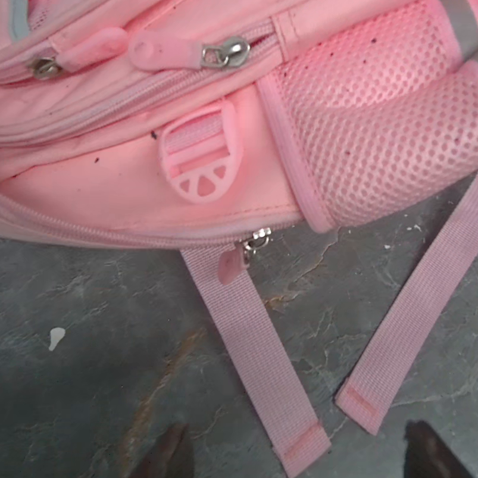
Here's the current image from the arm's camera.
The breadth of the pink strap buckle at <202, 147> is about 3.2 centimeters.
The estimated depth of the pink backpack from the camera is 13.9 centimeters.
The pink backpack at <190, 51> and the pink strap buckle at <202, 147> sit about 3.1 centimeters from each other.
